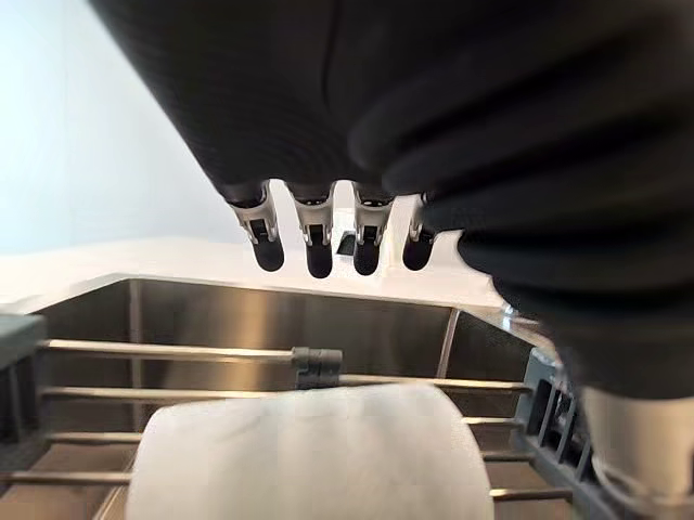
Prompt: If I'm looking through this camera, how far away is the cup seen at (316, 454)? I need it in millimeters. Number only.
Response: 78

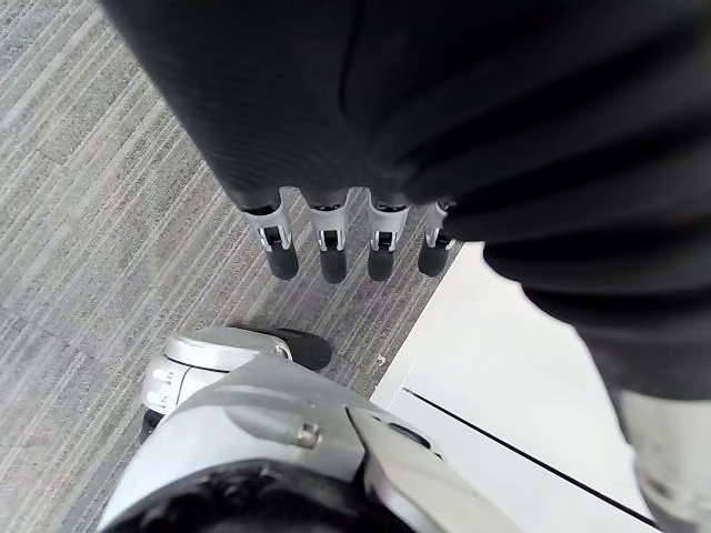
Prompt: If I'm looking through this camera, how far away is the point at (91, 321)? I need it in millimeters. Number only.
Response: 531

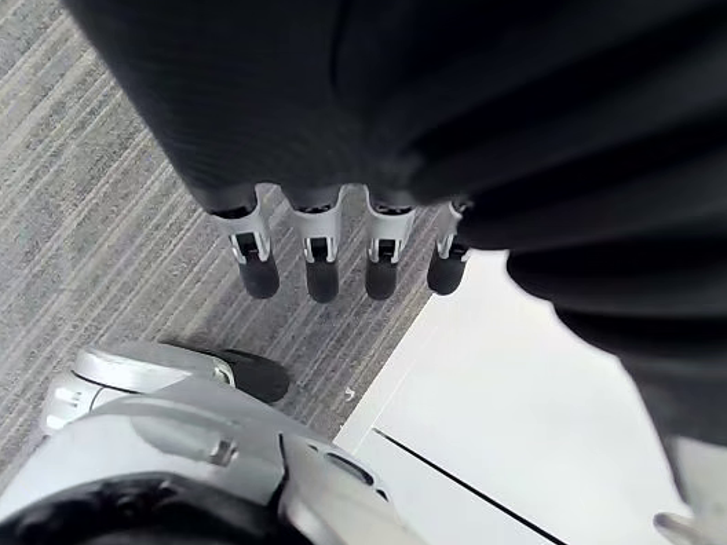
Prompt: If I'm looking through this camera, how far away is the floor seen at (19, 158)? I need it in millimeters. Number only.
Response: 543

